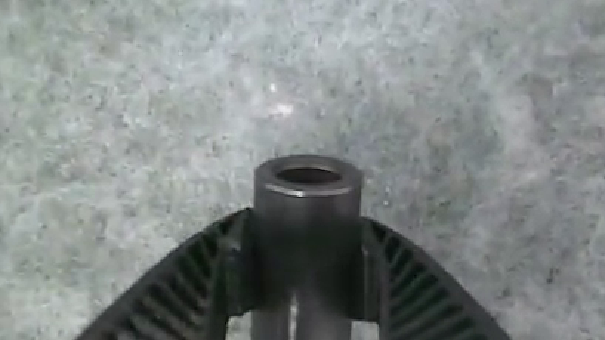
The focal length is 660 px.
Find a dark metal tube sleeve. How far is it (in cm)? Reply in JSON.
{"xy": [306, 209], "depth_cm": 11.4}
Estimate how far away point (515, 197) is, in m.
0.143
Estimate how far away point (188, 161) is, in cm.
14.3
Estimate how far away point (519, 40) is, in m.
0.145
